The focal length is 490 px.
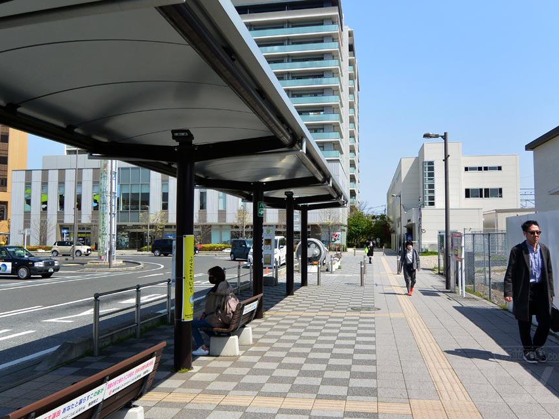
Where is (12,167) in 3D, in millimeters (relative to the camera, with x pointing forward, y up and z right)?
(70861, 6082, -39089)

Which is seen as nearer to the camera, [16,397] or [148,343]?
[16,397]

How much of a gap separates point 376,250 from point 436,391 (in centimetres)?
6628

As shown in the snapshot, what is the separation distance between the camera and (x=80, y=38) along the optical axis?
3.71 m

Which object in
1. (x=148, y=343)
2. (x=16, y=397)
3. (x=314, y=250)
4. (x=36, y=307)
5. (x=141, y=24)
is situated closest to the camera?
(x=141, y=24)

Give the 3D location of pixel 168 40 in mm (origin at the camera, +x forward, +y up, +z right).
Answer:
(3809, 1318, -866)

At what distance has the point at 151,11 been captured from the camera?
10.8 ft

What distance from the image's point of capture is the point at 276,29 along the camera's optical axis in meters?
70.5

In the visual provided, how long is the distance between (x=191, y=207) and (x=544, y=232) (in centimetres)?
663

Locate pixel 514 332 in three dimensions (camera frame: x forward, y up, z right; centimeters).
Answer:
(897, -223, 426)

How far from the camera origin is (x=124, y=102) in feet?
17.8

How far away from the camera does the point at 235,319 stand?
708 cm

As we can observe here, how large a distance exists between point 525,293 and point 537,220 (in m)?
3.60

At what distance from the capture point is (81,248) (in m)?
49.0

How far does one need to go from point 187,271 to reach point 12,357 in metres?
3.41

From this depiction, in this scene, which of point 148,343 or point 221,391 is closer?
point 221,391

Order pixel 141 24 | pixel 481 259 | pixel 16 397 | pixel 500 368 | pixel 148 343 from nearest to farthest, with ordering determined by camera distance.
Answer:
1. pixel 141 24
2. pixel 16 397
3. pixel 500 368
4. pixel 148 343
5. pixel 481 259

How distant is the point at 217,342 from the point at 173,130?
3.15m

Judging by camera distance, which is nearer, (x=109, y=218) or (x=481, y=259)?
(x=481, y=259)

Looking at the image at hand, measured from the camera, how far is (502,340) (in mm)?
8210

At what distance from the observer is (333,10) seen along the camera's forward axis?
6771 centimetres

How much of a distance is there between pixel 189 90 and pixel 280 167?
5.10m

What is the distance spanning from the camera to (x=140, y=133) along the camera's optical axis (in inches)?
271
